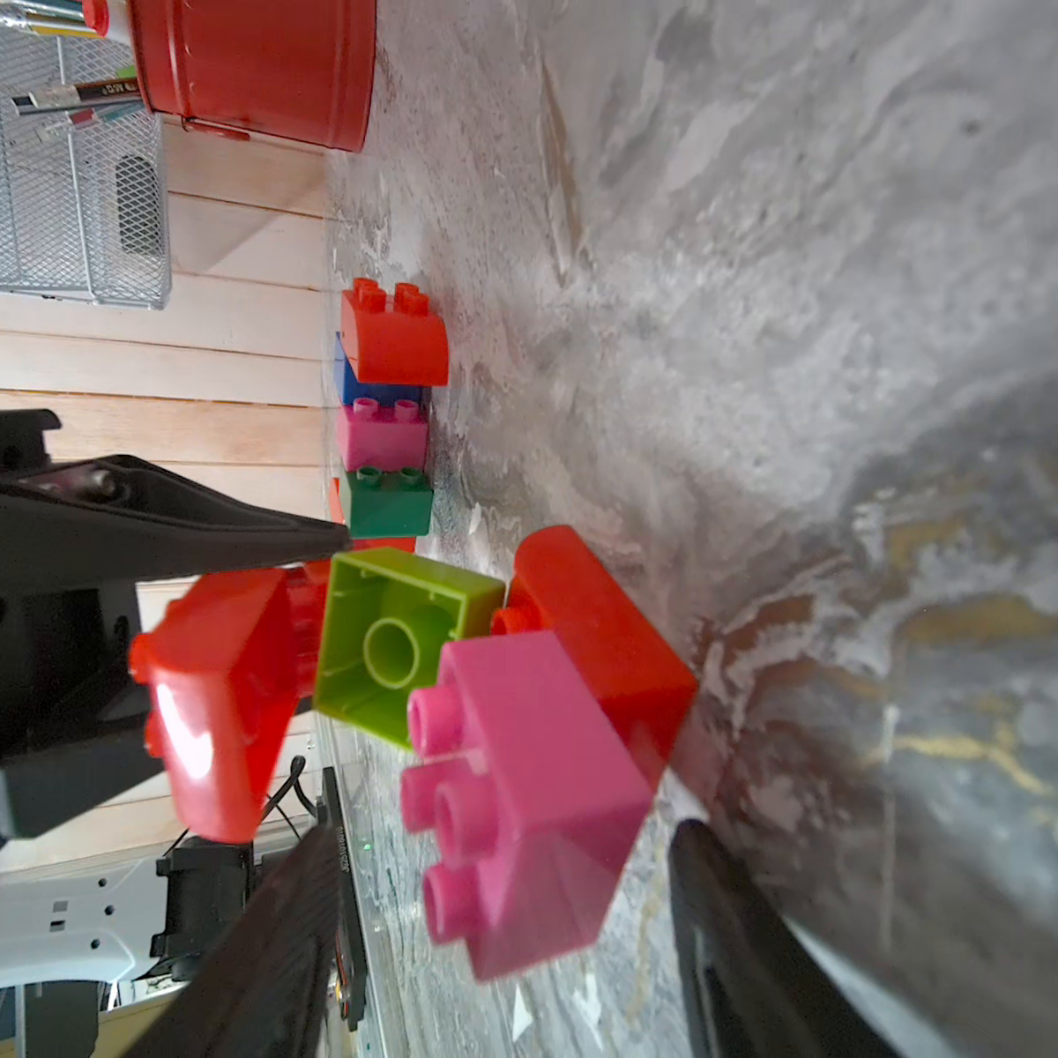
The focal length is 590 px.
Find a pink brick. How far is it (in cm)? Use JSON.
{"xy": [553, 846], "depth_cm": 6.8}
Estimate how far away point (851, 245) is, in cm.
6.8
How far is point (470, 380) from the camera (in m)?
0.191
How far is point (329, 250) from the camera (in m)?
0.518
